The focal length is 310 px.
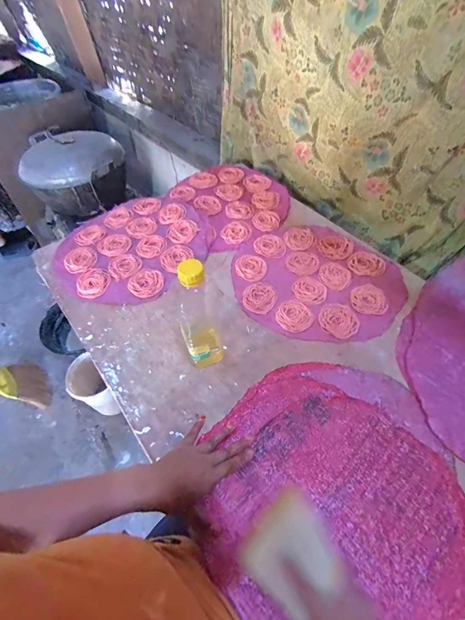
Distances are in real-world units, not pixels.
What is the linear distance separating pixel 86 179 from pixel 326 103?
1.043 metres

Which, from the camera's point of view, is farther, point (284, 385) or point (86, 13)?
point (86, 13)

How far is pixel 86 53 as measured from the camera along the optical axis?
171.4 cm

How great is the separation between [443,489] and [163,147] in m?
1.615

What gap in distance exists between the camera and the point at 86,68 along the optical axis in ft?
5.803

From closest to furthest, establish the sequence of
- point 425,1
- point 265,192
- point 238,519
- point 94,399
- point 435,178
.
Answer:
point 238,519 → point 425,1 → point 435,178 → point 265,192 → point 94,399

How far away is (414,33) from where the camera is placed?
0.522 metres

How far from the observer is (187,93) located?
1280 millimetres

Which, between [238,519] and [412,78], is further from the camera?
[412,78]

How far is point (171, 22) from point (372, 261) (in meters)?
1.156

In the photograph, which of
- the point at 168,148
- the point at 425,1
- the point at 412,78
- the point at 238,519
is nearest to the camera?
the point at 238,519

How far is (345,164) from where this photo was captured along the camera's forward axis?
0.767 meters

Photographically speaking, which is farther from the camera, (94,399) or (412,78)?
(94,399)

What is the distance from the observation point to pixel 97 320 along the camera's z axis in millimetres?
651

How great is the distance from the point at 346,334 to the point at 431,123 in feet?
1.394

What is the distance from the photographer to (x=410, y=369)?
539 millimetres

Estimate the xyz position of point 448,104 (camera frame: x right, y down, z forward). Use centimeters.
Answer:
(37.8, -36.0, 54.5)

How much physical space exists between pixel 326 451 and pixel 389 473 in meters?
0.091

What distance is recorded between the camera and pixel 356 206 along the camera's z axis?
2.693 ft

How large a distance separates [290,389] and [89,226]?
651 mm

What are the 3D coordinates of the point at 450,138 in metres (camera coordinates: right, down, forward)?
(0.403, -0.316, 0.575)

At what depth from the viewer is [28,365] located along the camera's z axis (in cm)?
167.2

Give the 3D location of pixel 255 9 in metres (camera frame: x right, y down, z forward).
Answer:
(0.054, -0.703, 0.729)
